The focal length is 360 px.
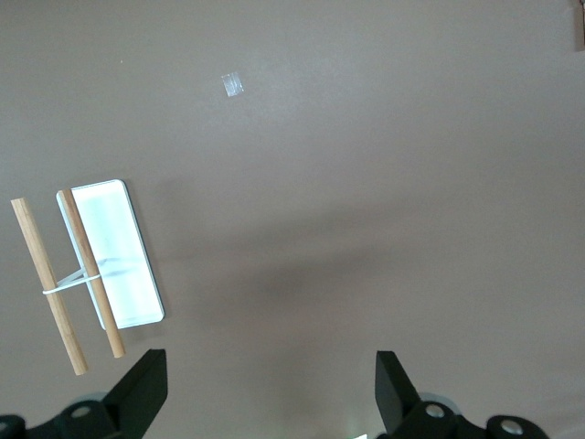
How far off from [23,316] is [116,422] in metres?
0.639

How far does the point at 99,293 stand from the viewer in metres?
0.473

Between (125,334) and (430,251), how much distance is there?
1.746ft

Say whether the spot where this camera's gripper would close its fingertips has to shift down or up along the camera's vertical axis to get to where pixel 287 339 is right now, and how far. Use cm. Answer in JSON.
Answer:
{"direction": "down", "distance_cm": 13.8}

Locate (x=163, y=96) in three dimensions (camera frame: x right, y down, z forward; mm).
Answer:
(-196, -189, 524)

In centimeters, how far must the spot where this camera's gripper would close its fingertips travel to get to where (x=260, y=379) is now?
51.0

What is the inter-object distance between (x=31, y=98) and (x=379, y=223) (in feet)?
1.842

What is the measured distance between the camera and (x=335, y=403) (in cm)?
63.6

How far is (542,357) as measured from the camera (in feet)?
2.029

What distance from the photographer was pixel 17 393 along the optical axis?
627mm

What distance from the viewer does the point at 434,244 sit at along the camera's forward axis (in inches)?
22.61

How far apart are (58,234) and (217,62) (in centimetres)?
37.2

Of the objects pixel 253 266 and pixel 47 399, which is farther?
pixel 47 399

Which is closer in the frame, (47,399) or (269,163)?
(269,163)

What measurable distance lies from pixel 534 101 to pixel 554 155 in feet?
0.297

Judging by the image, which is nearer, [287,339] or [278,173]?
[278,173]

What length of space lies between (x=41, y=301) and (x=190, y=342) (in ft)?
0.843

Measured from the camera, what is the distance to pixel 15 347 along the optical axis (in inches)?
23.91

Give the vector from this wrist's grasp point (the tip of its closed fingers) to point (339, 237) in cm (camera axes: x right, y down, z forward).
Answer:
(8.1, -4.0, 40.7)

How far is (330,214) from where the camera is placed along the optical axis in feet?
1.847

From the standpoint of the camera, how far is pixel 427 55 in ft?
1.686

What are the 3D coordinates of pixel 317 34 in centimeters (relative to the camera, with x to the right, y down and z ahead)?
(3.2, -27.2, 50.7)

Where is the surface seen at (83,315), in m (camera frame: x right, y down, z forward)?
(-0.359, 0.157, 0.596)

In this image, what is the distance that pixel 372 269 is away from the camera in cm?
58.3

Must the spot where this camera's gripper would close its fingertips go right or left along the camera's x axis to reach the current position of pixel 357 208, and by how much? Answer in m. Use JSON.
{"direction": "right", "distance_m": 0.109}
